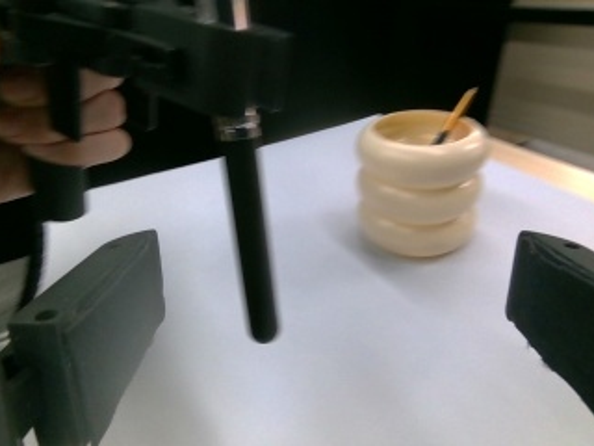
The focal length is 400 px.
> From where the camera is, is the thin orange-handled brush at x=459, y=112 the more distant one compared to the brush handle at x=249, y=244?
Yes.
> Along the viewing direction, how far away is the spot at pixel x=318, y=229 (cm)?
38.6 cm, roughly.
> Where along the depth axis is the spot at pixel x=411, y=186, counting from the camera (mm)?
I'd estimate 297 mm.
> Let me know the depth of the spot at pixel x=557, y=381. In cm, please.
Roughly 22.9 cm from the viewpoint.
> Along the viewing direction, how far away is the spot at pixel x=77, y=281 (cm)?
It's about 7.1 cm away.
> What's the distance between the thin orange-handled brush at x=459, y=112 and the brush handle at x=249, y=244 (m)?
Just about 0.263 m.
